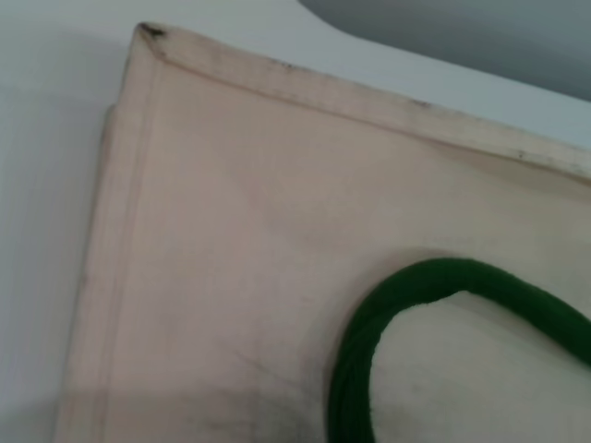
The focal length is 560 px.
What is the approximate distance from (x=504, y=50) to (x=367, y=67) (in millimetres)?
121

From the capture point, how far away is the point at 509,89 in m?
0.42

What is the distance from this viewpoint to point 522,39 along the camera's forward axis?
1.335 ft

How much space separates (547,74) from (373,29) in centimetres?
15.3

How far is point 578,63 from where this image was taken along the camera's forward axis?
433 millimetres

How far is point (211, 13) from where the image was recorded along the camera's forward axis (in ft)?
1.09

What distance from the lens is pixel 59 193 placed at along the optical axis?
245 mm

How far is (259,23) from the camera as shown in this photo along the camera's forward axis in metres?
0.35

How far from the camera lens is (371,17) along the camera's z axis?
383 mm

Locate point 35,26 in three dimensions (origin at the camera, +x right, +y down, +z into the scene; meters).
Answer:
(-0.121, -0.095, 0.271)

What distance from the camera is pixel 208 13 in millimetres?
330

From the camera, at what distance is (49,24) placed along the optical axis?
27.5 cm

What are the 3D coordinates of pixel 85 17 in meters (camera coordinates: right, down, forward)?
(-0.102, -0.104, 0.285)

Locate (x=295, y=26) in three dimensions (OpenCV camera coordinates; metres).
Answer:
(0.004, -0.125, 0.357)
